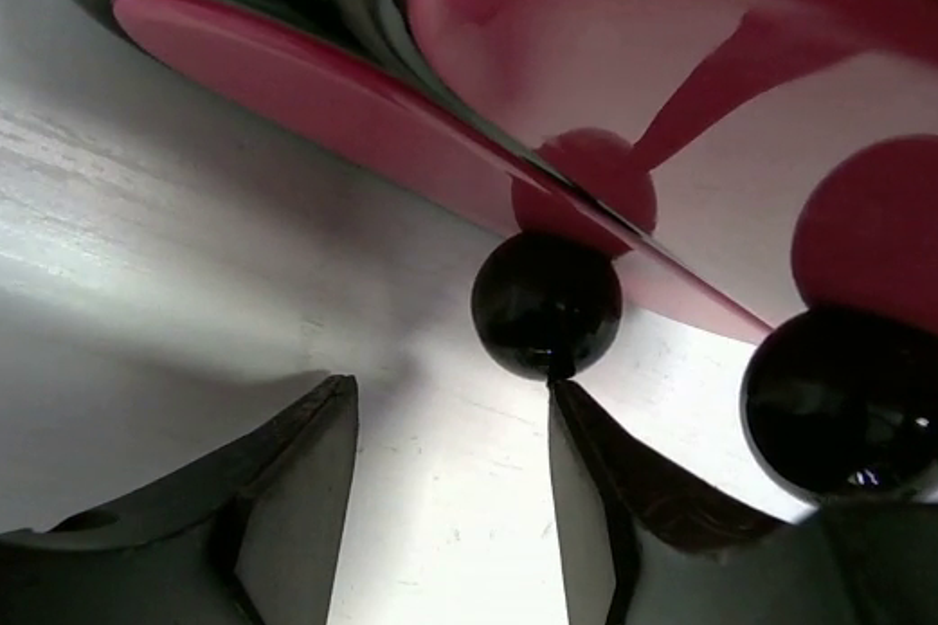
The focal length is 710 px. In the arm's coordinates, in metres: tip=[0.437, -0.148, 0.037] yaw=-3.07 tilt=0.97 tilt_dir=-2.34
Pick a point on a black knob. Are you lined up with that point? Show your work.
Black knob: at (856, 398)
Where the gripper would land if lowered straight down: (383, 368)
Gap right in the image ≈ -0.001 m
Gap up in the image ≈ 0.022 m (measured in the arm's xy plane; from this camera angle, the point appears below the landing spot)
Image right, in the arm's axes = (cos(yaw), sin(yaw)) = (cos(-3.07), sin(-3.07)) = (-0.997, -0.072)
Image up, in the arm's axes = (-sin(yaw), cos(yaw)) = (0.072, -0.997)
Move = gap right × image right + gap up × image up = -0.001 × (-0.997, -0.072) + 0.022 × (0.072, -0.997) = (0.003, -0.022) m
New position = tip + move = (0.437, -0.148) + (0.003, -0.022) = (0.440, -0.170) m
Distance to move = √(0.003² + (-0.022)²) = 0.022 m
Lined up (within 0.02 m)? 0.022 ≥ 0.02, so no
